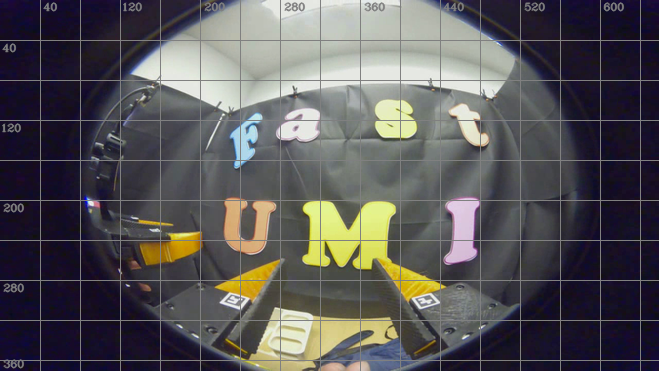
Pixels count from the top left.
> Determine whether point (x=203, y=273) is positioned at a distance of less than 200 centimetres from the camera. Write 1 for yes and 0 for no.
1
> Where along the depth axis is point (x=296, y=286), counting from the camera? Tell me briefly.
The estimated depth of point (x=296, y=286) from the camera is 63.1 centimetres.
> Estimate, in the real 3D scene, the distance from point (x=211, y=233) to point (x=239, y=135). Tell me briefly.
The Euclidean distance from point (x=211, y=233) to point (x=239, y=135) measures 67.4 centimetres.
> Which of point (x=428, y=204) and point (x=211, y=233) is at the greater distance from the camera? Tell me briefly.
Between point (x=428, y=204) and point (x=211, y=233), the more distant from the lens is point (x=211, y=233).
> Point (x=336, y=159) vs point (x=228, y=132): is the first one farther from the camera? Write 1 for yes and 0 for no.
0
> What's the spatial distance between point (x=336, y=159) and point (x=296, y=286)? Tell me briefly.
The straight-line distance between point (x=336, y=159) and point (x=296, y=286) is 63.7 centimetres.
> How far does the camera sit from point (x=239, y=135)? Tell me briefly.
The distance between the lens and point (x=239, y=135) is 86.6 centimetres.
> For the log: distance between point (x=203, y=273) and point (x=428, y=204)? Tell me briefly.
Taking depth into account, point (x=203, y=273) and point (x=428, y=204) are 125.6 centimetres apart.
